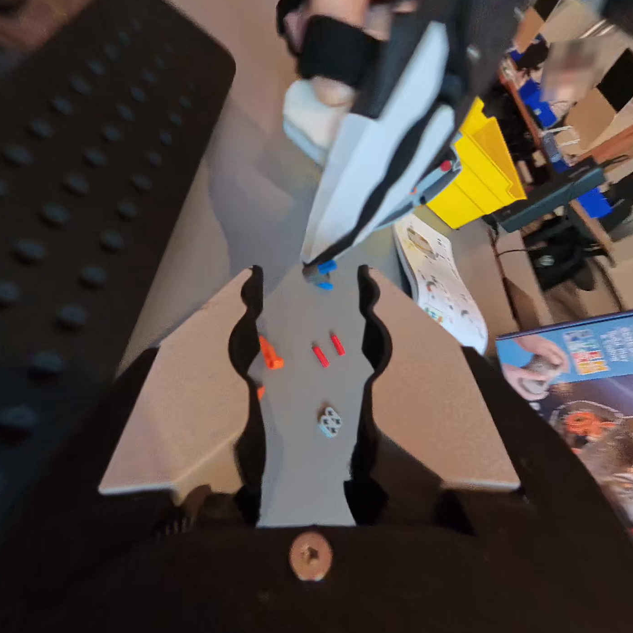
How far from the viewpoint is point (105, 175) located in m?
0.185

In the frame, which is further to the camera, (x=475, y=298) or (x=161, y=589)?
(x=475, y=298)

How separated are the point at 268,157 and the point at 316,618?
32.9cm

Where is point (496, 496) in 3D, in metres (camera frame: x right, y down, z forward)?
(0.030, 0.030, 0.063)

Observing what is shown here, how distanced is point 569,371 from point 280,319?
314 millimetres

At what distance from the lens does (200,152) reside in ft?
0.790

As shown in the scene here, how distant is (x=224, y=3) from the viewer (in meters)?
0.374

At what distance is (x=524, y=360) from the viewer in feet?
1.318

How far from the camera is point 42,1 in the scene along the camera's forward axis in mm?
1092

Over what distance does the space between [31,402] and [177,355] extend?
0.083m

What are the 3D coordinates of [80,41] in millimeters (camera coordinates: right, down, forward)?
(-139, -163, 208)

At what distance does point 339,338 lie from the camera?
28.6 centimetres

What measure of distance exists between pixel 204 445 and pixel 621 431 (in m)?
0.407

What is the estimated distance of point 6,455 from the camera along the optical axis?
0.124 metres

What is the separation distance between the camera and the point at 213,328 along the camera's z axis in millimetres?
100

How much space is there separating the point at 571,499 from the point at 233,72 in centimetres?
35.6

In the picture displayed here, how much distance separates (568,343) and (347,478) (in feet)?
0.981

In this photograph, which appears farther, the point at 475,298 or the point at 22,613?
the point at 475,298

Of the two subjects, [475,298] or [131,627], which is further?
[475,298]

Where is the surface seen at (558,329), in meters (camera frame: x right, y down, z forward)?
(0.264, 0.013, 0.400)

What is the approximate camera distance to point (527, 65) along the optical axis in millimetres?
3345
